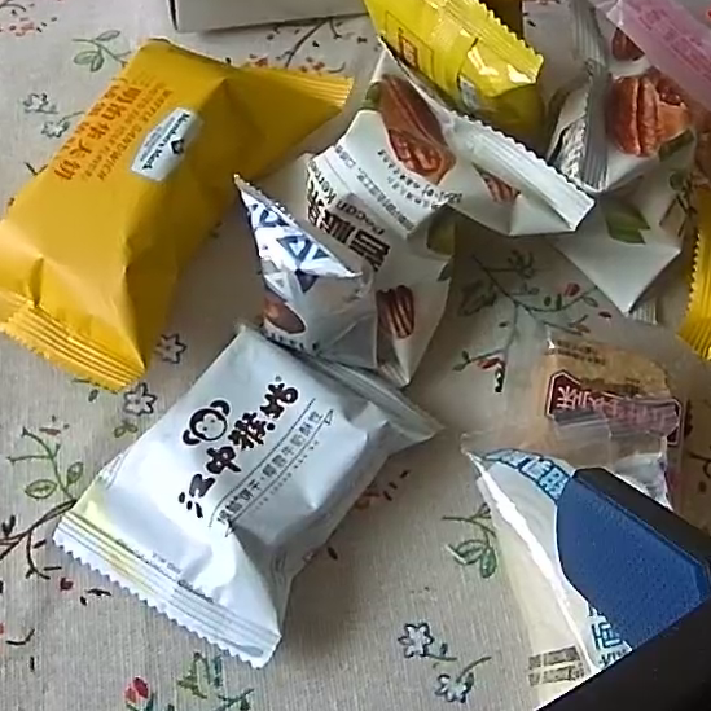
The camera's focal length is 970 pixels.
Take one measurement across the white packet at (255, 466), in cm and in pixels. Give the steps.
Actual span ≈ 7.5 cm
Endpoints: (152, 607), (328, 367)
Span in the image = sqrt((328 - 152)^2 + (607 - 367)^2) = 298 px
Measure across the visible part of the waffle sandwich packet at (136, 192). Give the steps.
Actual span ≈ 9.7 cm
Endpoints: (22, 344), (231, 66)
Span in the image = sqrt((231 - 22)^2 + (344 - 66)^2) = 348 px
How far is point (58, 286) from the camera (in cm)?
24.7
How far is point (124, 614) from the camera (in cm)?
22.0
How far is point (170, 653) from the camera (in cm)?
21.4
